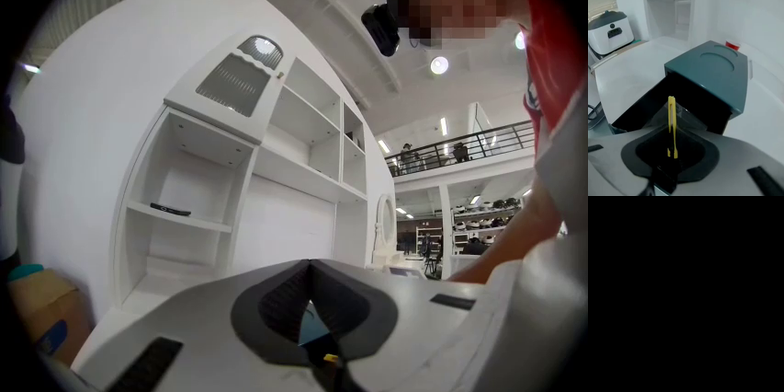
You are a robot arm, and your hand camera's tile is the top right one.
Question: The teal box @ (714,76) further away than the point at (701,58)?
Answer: no

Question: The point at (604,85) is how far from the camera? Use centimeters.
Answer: about 16 centimeters

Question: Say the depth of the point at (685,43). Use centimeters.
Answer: about 34 centimeters

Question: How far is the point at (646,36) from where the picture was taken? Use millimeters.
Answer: about 639 millimeters

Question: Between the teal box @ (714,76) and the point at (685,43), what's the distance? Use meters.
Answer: about 0.33 meters

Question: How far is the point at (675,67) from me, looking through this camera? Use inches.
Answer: about 5 inches

